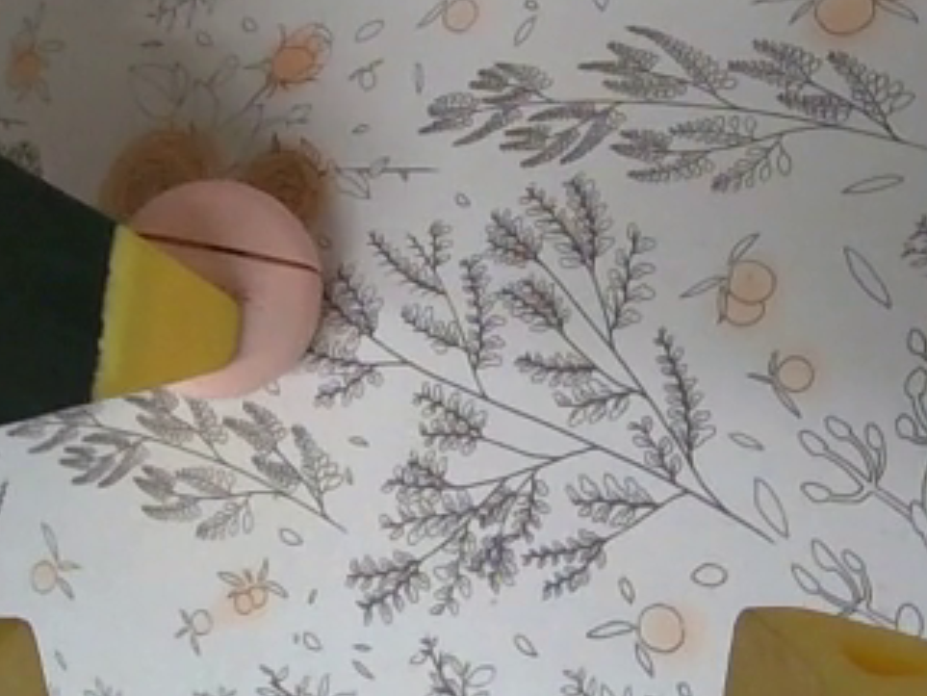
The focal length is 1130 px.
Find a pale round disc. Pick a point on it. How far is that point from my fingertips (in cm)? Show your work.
Where the fingertips would meet: at (386, 665), depth ≈ 9.3 cm
Pale round disc: at (226, 229), depth ≈ 25.8 cm
Ahead = object depth - fingertip depth = 25.8 - 9.3 = 16.5 cm
Right of the fingertips ≈ -3.4 cm
Down from the fingertips ≈ -3.7 cm
Straight-line distance = √(ahead² + right² + down²) = √(16.5² + (-3.4)² + (-3.7)²) = 17.2 cm
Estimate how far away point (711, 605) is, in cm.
21.1
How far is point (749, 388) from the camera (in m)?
0.220
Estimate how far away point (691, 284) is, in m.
0.232
